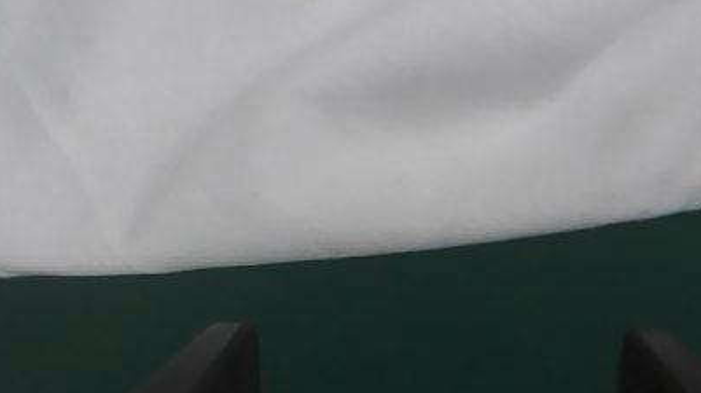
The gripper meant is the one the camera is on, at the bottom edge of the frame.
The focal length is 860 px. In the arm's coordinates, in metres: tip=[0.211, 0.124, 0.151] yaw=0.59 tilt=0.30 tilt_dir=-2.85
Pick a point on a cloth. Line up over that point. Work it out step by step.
Cloth: at (214, 23)
Going straight down, the gripper lands at: (530, 221)
Gap right in the image ≈ -0.076 m
Gap up in the image ≈ 0.040 m
Image right, in the arm's axes = (cos(yaw), sin(yaw)) = (cos(0.59), sin(0.59)) = (0.831, 0.556)
Image up, in the arm's axes = (-sin(yaw), cos(yaw)) = (-0.556, 0.831)
Move = gap right * image right + gap up * image up = -0.076 * (0.831, 0.556) + 0.040 * (-0.556, 0.831) = (-0.085, -0.009) m
Target = tip + move = (0.211, 0.124) + (-0.085, -0.009) = (0.126, 0.115) m
Distance to move = sqrt((-0.085)^2 + (-0.009)^2) = 0.085 m
Already lined up (within 0.02 m)? 0.085 >= 0.02, so no
